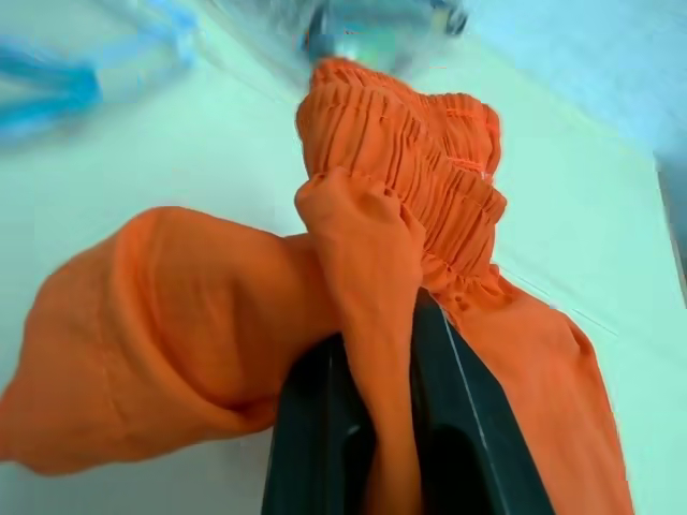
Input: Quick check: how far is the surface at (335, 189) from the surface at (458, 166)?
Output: 6.7 cm
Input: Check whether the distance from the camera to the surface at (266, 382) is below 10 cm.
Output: yes
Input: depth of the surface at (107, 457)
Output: 7.5 cm
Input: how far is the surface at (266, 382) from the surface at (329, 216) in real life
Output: 3.1 cm
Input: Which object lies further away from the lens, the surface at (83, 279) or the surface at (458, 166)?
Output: the surface at (458, 166)
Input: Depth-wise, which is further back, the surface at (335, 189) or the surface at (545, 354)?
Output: the surface at (545, 354)
